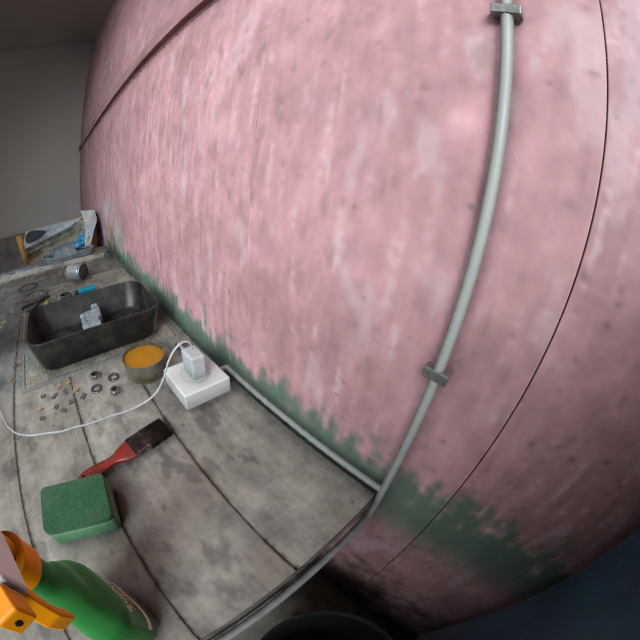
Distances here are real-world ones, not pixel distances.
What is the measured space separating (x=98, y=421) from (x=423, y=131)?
53.7 centimetres

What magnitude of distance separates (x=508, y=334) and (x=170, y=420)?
1.430 ft

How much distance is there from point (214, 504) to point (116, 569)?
0.480ft

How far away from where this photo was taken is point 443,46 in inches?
5.76

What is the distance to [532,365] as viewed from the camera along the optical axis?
181mm

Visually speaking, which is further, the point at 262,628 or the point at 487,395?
the point at 262,628

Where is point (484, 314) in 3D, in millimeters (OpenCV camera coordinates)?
(123, -4, 200)

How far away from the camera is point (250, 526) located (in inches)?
10.70

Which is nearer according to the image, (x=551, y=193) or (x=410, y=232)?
(x=551, y=193)

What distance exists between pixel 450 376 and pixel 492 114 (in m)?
0.205

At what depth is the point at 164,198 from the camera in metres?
0.538

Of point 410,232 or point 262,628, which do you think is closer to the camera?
point 410,232

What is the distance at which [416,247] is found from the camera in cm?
22.4

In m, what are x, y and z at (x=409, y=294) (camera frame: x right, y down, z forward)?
(0.074, -0.021, 0.240)

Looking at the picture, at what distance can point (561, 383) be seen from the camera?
0.546 ft

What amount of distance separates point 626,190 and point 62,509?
22.18 inches

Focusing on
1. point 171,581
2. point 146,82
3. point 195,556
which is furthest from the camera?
point 146,82

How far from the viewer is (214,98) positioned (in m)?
0.343

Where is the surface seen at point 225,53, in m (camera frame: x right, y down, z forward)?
(-0.140, -0.395, 0.301)

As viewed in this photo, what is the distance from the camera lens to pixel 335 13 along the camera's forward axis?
18.5cm

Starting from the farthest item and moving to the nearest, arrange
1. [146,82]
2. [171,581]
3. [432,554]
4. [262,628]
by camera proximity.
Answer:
[146,82]
[262,628]
[432,554]
[171,581]

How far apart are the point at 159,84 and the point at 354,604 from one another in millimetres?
1327

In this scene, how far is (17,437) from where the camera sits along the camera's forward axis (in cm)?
26.4
